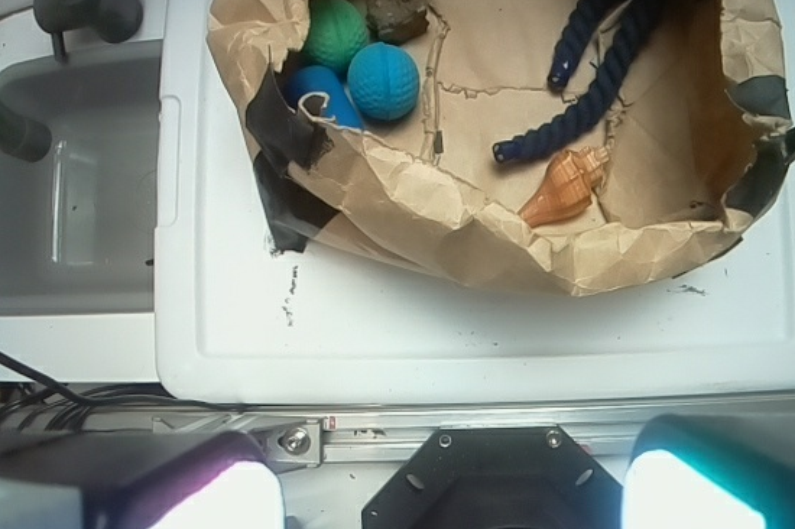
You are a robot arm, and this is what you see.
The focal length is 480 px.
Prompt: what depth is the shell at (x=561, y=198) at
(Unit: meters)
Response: 0.261 meters

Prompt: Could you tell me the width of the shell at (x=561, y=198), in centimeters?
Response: 2.8 centimeters

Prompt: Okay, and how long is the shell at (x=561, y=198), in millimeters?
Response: 48 millimeters

